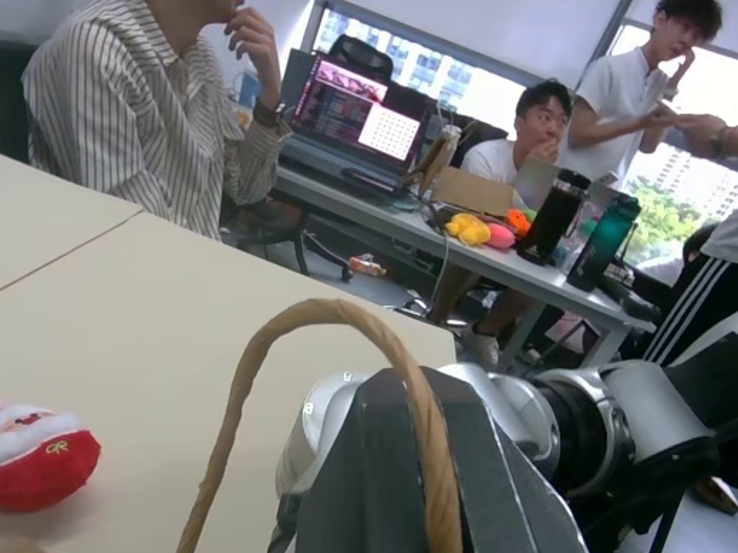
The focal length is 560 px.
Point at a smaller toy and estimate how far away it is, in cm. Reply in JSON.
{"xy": [26, 455], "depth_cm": 27.5}
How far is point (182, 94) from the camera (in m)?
1.071
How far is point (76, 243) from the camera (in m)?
0.563
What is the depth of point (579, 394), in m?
0.302
